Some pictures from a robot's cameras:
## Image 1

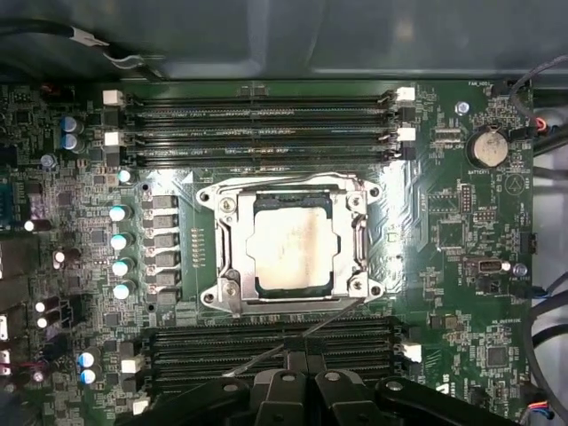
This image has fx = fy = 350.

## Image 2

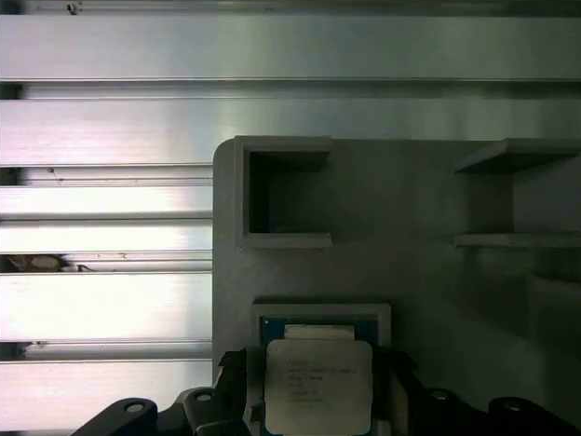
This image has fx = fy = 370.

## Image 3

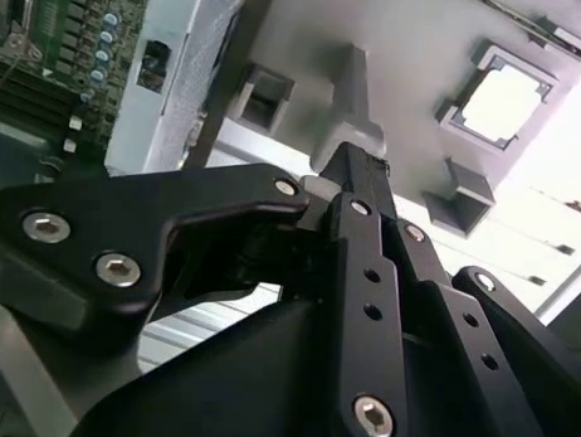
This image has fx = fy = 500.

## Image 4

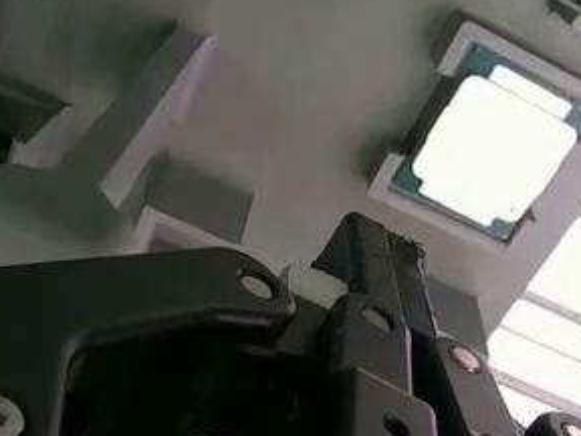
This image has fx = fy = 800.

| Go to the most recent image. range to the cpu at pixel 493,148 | 10 inches |
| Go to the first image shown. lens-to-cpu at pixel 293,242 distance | 8 inches |
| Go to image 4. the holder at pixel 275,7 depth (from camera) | 10 inches |
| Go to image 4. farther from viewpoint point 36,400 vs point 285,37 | point 285,37 |
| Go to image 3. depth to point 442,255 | 17 inches |
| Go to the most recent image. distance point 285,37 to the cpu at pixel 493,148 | 3 inches |
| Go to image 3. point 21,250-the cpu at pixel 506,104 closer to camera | point 21,250 |
